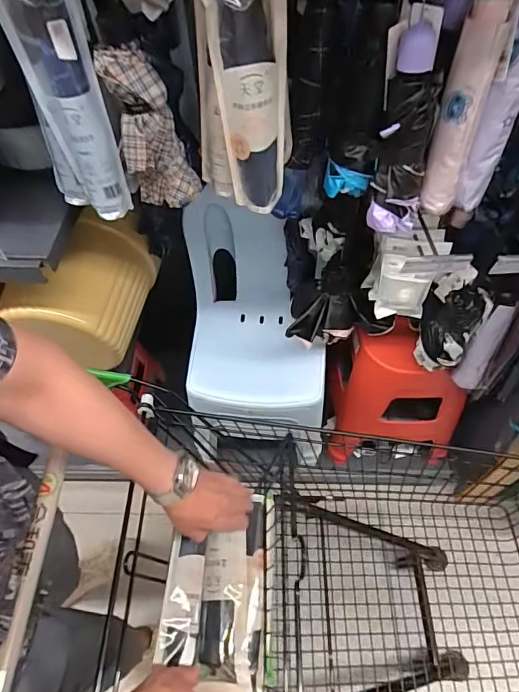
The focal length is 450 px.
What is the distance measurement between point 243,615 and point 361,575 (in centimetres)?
37.0

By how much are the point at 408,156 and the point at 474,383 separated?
53.1 centimetres

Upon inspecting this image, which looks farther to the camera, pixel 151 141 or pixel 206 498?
pixel 206 498

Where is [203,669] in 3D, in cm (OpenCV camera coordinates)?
(-7.9, 45.5, 64.4)

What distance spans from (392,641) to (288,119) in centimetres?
94.2

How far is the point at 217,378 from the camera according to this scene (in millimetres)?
1030

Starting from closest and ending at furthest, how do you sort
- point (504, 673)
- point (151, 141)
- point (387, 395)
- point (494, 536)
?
point (151, 141)
point (504, 673)
point (494, 536)
point (387, 395)

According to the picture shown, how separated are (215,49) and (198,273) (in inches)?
24.71

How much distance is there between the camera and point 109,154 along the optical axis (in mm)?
589

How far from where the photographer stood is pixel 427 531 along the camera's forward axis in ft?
3.180

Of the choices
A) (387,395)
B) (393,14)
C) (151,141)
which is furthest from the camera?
(387,395)

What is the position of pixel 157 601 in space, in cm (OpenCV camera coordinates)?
(-28.1, 70.3, 125.6)

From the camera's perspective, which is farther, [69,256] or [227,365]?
[227,365]

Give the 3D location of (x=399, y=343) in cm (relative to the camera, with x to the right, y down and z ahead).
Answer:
(30.9, -0.7, 99.7)

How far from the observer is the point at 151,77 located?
50.4cm

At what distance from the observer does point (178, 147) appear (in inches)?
22.91

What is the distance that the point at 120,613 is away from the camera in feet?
3.741

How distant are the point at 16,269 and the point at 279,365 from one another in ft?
1.928

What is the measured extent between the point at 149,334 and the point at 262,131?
1.145m

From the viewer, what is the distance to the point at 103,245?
884 mm

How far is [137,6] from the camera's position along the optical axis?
48.3cm

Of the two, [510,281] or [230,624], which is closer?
[230,624]

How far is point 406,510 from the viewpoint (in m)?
0.983
